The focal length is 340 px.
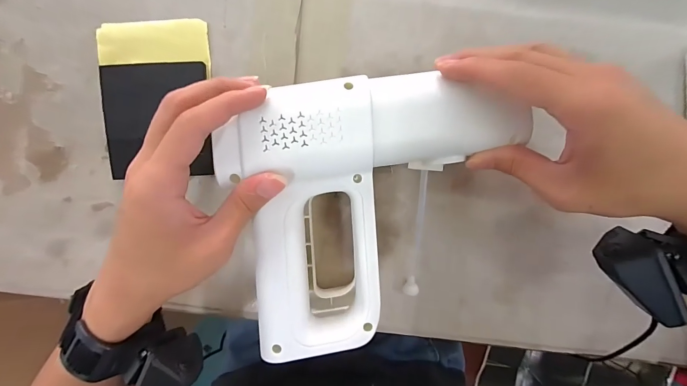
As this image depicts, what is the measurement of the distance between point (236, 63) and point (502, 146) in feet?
0.76

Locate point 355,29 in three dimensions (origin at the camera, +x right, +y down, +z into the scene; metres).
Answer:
(0.011, -0.147, 0.301)

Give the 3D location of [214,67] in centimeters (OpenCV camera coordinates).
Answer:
(-11.6, -11.3, 30.4)

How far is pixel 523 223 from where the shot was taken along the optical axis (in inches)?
12.20

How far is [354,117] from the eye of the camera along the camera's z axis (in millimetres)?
212

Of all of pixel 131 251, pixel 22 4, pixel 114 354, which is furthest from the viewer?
pixel 22 4

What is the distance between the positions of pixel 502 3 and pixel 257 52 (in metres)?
0.22

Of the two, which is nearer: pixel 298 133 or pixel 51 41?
pixel 298 133

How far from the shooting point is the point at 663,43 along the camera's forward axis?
29.9cm

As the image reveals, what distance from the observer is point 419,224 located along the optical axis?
0.28 meters

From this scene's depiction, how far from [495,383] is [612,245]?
1.07 m

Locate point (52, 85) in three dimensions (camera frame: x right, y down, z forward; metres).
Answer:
(-0.265, -0.098, 0.306)

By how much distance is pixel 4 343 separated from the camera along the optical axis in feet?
1.24

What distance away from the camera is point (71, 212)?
12.33 inches

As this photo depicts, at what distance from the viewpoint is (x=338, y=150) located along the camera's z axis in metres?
0.21

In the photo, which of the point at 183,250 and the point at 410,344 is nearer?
the point at 183,250

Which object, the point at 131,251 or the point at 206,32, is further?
the point at 206,32

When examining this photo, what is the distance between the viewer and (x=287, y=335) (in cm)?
22.5

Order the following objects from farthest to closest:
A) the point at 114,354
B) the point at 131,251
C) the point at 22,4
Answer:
the point at 22,4, the point at 114,354, the point at 131,251

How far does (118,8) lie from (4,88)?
0.413ft

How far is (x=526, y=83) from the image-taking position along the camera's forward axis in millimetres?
185

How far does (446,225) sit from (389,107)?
148 mm

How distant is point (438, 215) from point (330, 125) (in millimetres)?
157
